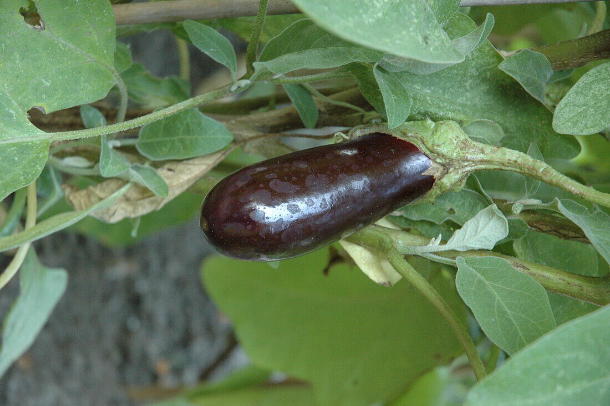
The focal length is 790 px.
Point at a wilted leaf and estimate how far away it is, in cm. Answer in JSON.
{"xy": [141, 194], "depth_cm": 55.2}
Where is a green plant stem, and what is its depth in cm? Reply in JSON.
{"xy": [424, 289], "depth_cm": 48.2}
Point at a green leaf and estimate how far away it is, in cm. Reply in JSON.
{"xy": [484, 98], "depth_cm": 50.4}
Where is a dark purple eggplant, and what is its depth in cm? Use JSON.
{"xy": [313, 197], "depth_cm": 45.7}
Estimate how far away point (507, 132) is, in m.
0.51
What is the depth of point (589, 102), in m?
0.47
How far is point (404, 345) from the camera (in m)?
0.80
